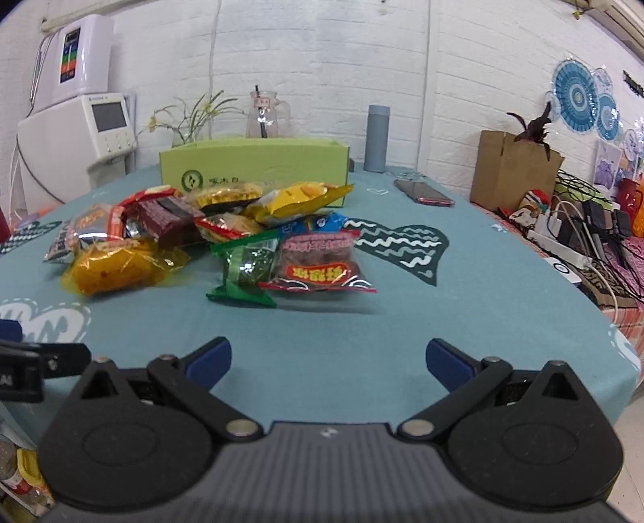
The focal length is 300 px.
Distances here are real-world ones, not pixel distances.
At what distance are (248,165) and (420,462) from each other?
0.41 metres

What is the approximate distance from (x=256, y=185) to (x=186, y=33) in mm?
845

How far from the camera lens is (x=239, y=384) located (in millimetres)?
150

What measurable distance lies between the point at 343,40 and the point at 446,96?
14.47 inches

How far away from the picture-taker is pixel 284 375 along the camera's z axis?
0.522 ft

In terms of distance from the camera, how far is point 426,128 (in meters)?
0.85

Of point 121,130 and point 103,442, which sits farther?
point 121,130

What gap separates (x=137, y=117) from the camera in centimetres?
77.2

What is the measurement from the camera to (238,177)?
0.40 m

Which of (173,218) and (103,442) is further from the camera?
(173,218)

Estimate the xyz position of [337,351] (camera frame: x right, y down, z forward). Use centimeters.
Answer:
(0.4, 5.1, 18.1)

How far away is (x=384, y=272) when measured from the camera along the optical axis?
27.3 centimetres

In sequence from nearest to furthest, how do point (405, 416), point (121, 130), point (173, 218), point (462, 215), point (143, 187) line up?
point (405, 416) → point (173, 218) → point (462, 215) → point (143, 187) → point (121, 130)

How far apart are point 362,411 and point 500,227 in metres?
0.40

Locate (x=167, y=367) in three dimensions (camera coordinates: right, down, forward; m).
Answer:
(-0.049, 0.030, 0.076)

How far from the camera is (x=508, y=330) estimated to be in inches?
7.92

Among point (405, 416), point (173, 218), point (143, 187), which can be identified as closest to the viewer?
point (405, 416)

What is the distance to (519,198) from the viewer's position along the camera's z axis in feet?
2.60

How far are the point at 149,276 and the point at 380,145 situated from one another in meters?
0.68

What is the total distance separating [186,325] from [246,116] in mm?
821

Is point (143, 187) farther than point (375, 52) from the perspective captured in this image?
No

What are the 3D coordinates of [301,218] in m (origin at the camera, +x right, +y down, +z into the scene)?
(-0.029, -0.049, 0.294)

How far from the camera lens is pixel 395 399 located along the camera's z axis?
0.487 ft
